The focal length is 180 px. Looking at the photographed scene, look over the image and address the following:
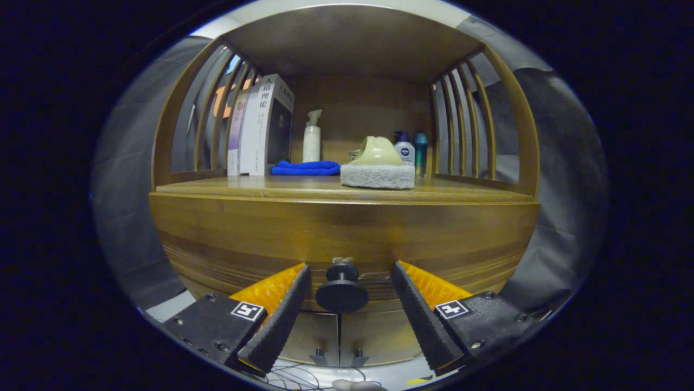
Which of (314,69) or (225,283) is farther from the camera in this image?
(314,69)

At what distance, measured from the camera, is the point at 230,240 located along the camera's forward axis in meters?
0.133

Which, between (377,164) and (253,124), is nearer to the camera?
(377,164)

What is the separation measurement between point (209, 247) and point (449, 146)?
1.673 feet

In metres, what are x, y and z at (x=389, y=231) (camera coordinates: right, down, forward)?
(0.029, 0.031, 0.135)

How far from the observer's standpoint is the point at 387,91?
43.4cm

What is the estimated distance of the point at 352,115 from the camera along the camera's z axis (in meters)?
0.450

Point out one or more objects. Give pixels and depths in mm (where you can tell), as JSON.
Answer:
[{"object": "white pump bottle", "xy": [312, 138], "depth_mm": 416}, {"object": "round black knob", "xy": [341, 293], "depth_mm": 104}, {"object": "countertop", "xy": [244, 187]}, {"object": "folded blue cloth", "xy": [307, 168], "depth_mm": 330}, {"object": "pale green handle", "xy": [377, 153], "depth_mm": 157}]

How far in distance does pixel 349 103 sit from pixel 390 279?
0.502 metres

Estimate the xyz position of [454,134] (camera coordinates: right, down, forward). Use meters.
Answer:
(0.256, -0.181, 0.353)

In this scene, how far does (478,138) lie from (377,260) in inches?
13.04

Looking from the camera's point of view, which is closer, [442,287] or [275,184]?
[442,287]

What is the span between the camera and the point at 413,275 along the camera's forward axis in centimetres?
11.8

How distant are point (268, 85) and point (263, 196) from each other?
1.082 ft

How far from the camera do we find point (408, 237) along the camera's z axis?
13.7cm

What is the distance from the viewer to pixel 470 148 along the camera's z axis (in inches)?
12.17

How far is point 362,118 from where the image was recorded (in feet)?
1.485

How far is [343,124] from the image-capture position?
455mm
